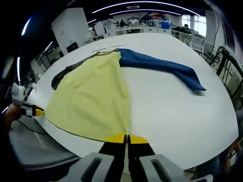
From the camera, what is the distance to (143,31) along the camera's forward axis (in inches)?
62.25

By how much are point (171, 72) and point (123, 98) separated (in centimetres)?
16.6

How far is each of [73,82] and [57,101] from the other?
0.10 m

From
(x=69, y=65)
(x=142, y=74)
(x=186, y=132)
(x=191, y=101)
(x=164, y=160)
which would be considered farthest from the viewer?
(x=69, y=65)

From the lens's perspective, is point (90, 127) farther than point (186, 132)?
Yes

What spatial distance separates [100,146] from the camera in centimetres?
11.9

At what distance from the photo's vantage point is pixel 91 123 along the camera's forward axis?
0.14 meters

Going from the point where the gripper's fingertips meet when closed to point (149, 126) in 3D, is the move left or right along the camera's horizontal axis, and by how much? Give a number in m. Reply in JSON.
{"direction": "right", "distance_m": 0.031}

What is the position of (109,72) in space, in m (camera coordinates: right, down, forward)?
(-0.051, -0.082, 0.245)

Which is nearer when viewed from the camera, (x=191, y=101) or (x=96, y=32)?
(x=191, y=101)

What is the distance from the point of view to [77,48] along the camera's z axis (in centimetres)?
193.2

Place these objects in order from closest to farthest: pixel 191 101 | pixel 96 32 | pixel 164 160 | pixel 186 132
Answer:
pixel 164 160
pixel 186 132
pixel 191 101
pixel 96 32

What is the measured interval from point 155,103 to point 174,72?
12.8 centimetres

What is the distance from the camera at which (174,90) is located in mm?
164

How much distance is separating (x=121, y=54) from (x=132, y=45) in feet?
0.54

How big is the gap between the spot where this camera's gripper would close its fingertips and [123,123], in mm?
19

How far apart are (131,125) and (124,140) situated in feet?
0.16

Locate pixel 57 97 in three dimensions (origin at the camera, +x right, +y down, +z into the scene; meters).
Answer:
(-0.257, 0.001, 0.225)

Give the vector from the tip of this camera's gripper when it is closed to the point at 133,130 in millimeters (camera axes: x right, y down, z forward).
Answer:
(2, 2, 1)

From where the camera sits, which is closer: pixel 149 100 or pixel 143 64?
pixel 149 100

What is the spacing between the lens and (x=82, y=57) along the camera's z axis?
47.2 centimetres

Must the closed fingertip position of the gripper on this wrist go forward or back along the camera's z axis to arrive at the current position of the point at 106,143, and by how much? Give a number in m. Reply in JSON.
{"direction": "back", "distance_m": 0.048}

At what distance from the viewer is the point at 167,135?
0.365ft

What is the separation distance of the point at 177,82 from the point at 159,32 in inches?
90.72

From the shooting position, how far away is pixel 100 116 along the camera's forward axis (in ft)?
0.49

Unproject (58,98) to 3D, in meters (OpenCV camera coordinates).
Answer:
(-0.250, 0.004, 0.222)

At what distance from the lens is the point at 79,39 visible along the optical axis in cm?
186.7
